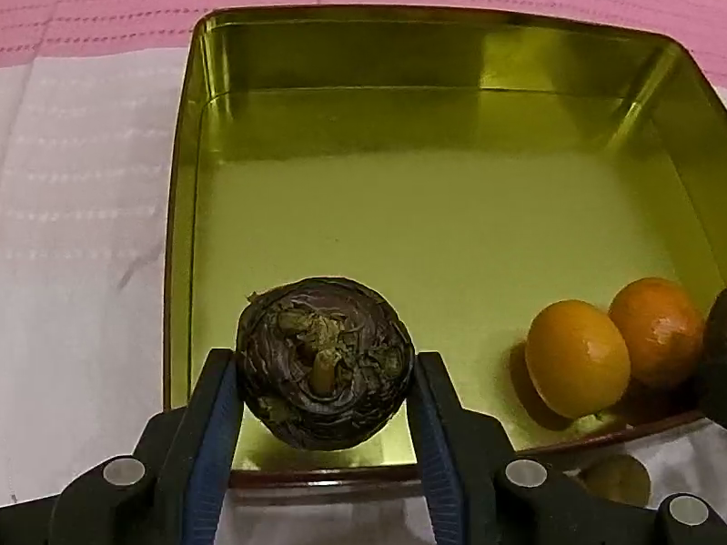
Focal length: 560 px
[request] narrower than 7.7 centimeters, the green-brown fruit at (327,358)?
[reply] yes
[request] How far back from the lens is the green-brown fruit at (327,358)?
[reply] 10.7 centimeters
